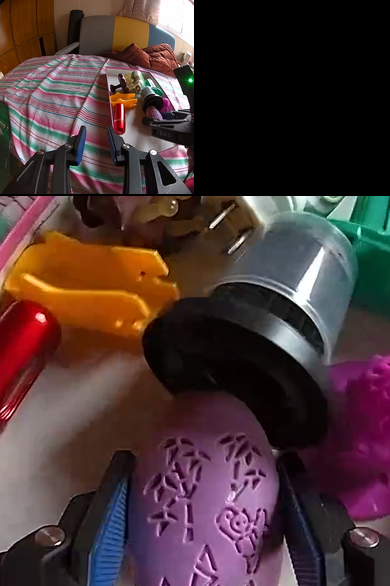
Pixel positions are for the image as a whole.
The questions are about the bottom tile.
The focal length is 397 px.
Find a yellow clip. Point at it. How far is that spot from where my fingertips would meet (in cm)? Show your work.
Where the fingertips would meet: at (208, 464), depth ≈ 12.9 cm
Yellow clip: at (92, 286), depth ≈ 13.9 cm
Forward = object depth − fingertip depth = 13.9 − 12.9 = 1.0 cm
Right of the fingertips ≈ -4.2 cm
Down from the fingertips ≈ -6.2 cm
Distance = √(forward² + right² + down²) = √(1.0² + (-4.2)² + (-6.2)²) = 7.6 cm
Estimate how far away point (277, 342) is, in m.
0.09
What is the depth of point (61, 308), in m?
0.14
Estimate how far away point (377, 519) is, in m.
0.12
